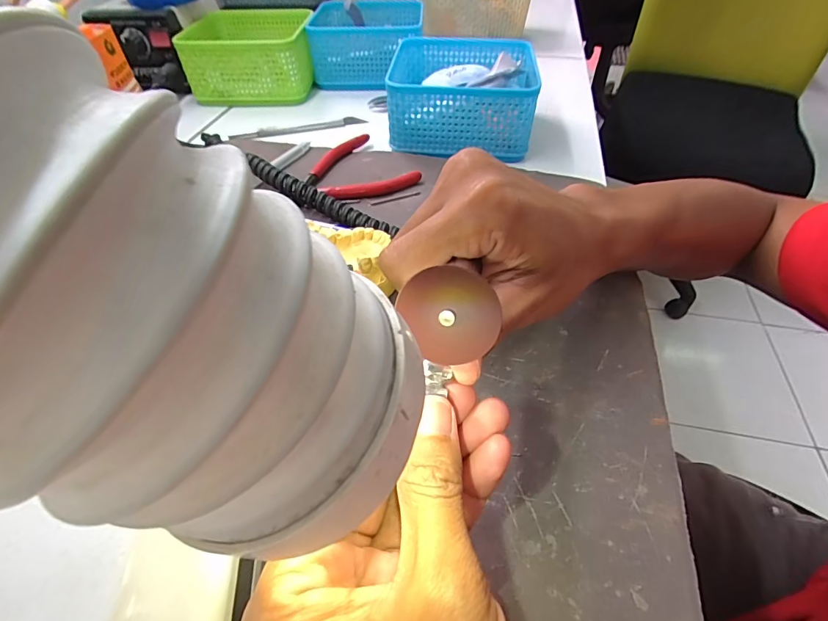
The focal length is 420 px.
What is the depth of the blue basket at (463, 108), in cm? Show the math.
Edge pixels: (385, 87), (541, 87)
Physical size: about 15.0 cm
Size in pixels = 541 - 385 = 156 px
Depth = focal length * physical size / size in pixels = 420 * 15.0 / 156 = 40.4 cm
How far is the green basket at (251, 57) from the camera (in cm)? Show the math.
Edge pixels: (178, 57), (311, 58)
Physical size: about 15.6 cm
Size in pixels = sqrt((311 - 178)^2 + (58 - 57)^2) = 133 px
Depth = focal length * physical size / size in pixels = 420 * 15.6 / 133 = 49.3 cm
